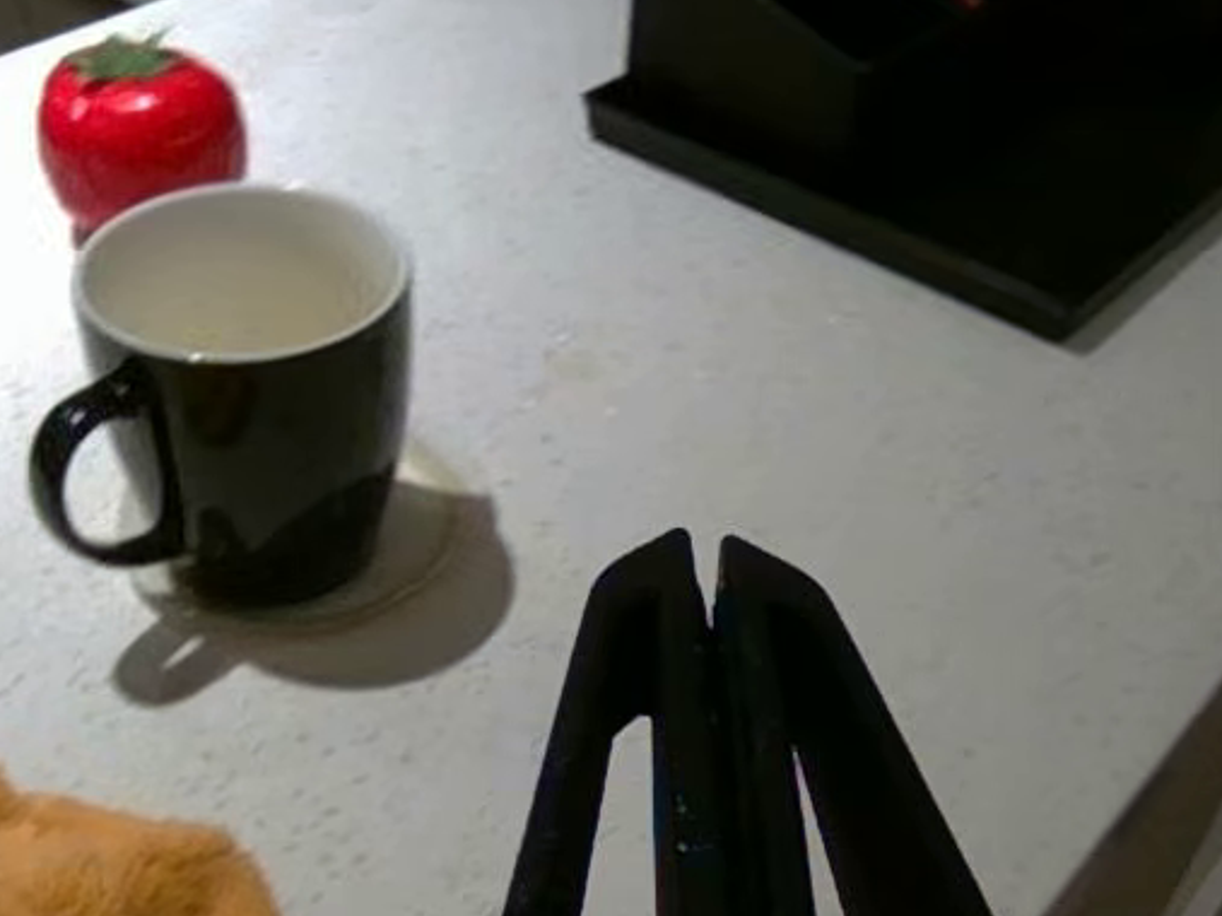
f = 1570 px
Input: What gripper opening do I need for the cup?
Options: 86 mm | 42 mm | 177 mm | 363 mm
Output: 86 mm
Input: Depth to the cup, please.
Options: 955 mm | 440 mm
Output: 440 mm
